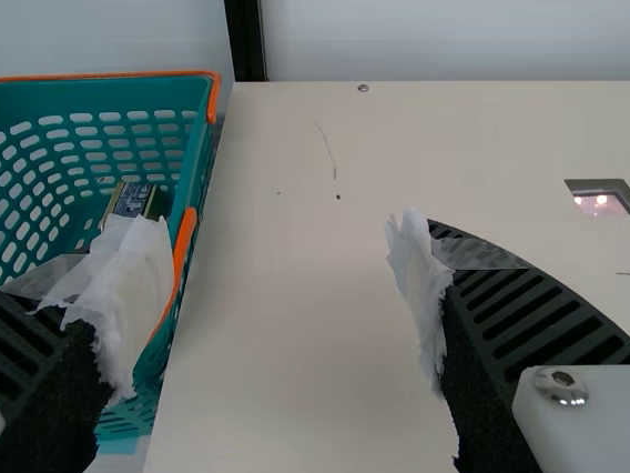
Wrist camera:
Point x=342, y=201 is at a depth of 42.2 cm.
The estimated distance from point x=109, y=134 to point x=156, y=44 is 14.7 cm.
The camera sees point x=615, y=238 at a depth of 39.4 cm.
In camera coordinates, point x=156, y=44 has a depth of 58.6 cm.
From the lens, point x=151, y=383 is about 29.9 cm away.
